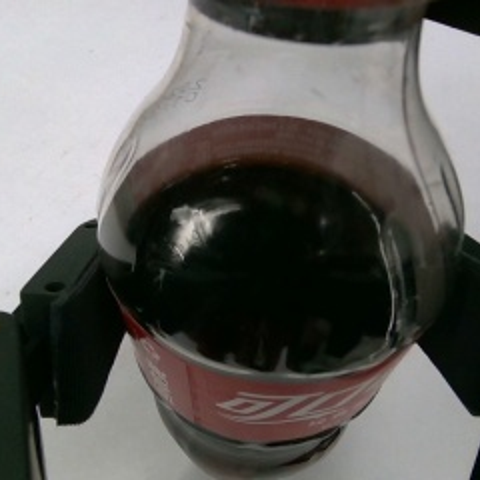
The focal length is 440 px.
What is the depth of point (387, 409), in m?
0.191
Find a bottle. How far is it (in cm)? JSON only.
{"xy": [281, 201], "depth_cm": 6.5}
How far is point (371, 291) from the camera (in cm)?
6.9
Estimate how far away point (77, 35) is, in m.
0.354
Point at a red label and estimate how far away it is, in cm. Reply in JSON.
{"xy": [259, 411], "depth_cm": 8.0}
